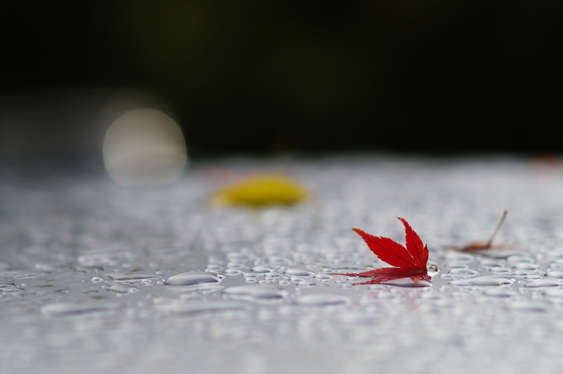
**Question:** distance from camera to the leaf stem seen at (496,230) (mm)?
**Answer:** 339 mm

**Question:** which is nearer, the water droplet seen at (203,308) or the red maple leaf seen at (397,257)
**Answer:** the water droplet

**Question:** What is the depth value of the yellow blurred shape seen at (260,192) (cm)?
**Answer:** 49.4 cm

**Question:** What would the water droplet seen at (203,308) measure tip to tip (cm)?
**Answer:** 3.2 cm

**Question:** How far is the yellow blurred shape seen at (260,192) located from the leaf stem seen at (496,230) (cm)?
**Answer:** 19.1 cm

